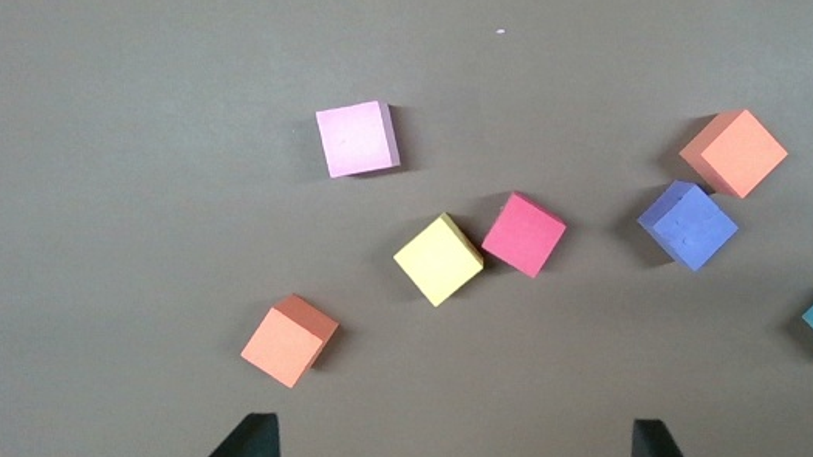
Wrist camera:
Prompt: Someone meant to say 'the right one' of the purple block near [356, 132] and the small purple cube near [686, 223], as the camera sees them, but said 'the left one' by mistake. Which did they intend, the small purple cube near [686, 223] or the purple block near [356, 132]?
Response: the small purple cube

Prompt: Turning the picture a quarter turn clockwise, is the small purple cube near [686, 223] then above or below the purple block near [356, 132]?
Response: below

Prompt: Sweeping your gaze up the frame from its lower edge, which would you notice first, the orange block near [288, 341] or the purple block near [356, 132]?
Response: the orange block

